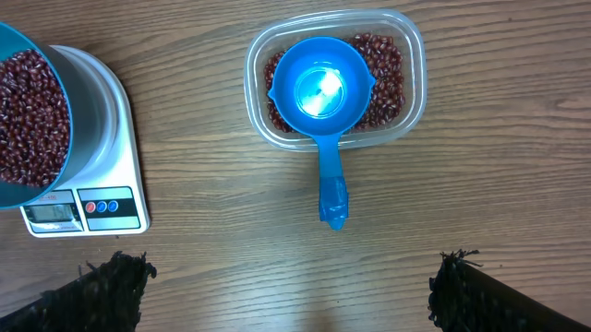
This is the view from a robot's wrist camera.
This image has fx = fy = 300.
Lining up the fingers on the blue scoop at (323, 78) means moving them 1.1 inches right and 1.0 inches up.
The arm's lateral step to align the jaws with the bowl at (342, 23) is 1.6 inches right.
The fingertips would come level with the blue scoop at (323, 78) after a forward move of 9.2 inches.
The camera depth at the bowl at (342, 23) is 10.3 inches.
